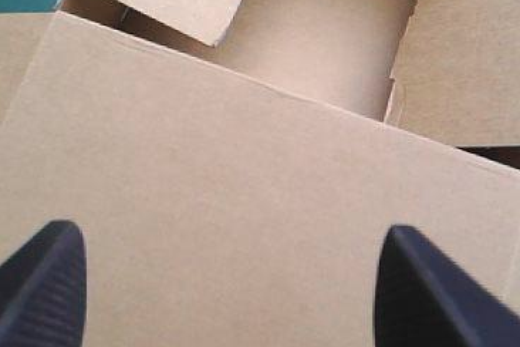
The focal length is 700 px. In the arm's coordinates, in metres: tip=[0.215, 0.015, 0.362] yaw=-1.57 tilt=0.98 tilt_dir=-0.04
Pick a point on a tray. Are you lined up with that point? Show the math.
Tray: at (340, 36)
Going straight down, the gripper lands: below the image
Error right in the image ≈ 0.098 m
Error up in the image ≈ 0.273 m
Image right, in the arm's axes = (cos(yaw), sin(yaw)) = (cos(-1.57), sin(-1.57)) = (0.001, -1.000)
Image up, in the arm's axes = (-sin(yaw), cos(yaw)) = (1.000, 0.001)
Move = error right · image right + error up · image up = 0.098 · (0.001, -1.000) + 0.273 · (1.000, 0.001) = (0.273, -0.098) m
New position = tip + move = (0.215, 0.015) + (0.273, -0.098) = (0.488, -0.083) m
Length of the move = √(0.273² + (-0.098)²) = 0.290 m
Lined up (within 0.02 m)? 0.290 ≥ 0.02, so no
